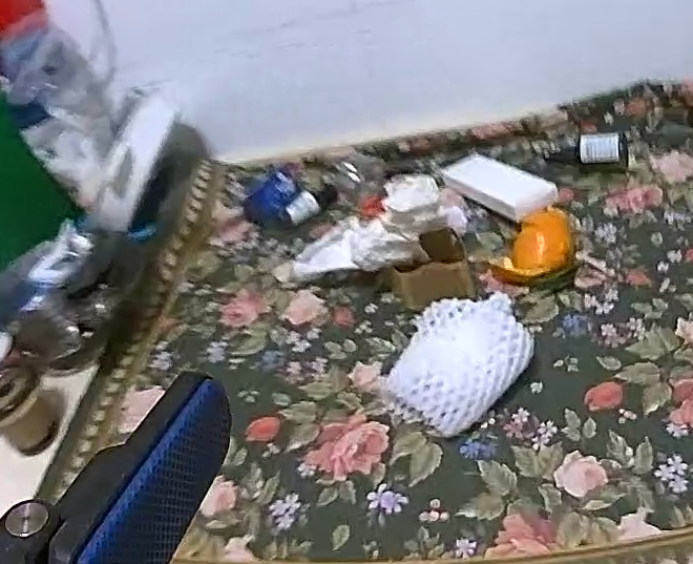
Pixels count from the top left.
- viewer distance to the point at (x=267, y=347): 57.9 cm
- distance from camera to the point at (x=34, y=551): 7.9 cm
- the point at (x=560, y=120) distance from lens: 69.8 cm
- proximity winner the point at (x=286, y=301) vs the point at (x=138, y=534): the point at (x=138, y=534)
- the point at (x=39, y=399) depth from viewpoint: 54.8 cm
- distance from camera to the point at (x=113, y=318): 63.9 cm
